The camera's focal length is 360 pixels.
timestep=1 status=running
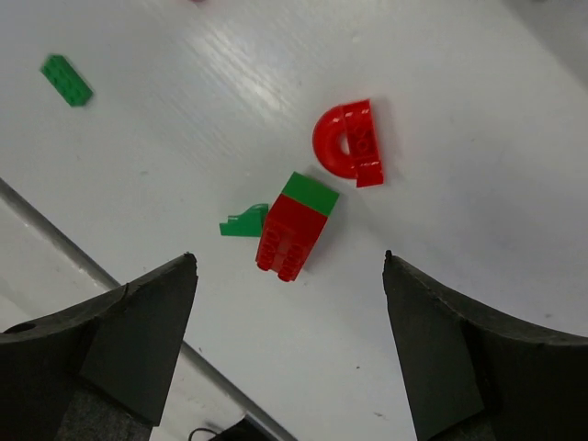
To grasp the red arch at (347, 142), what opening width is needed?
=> Roughly 1.6 inches
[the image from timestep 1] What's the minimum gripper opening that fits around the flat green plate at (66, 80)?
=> Roughly 0.7 inches
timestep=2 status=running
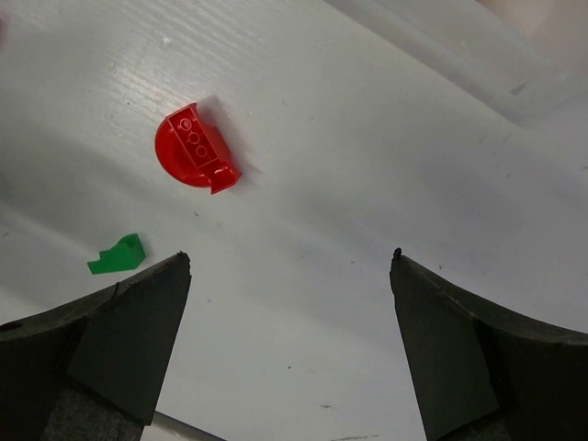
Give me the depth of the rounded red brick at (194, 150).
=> Roughly 7.8 inches
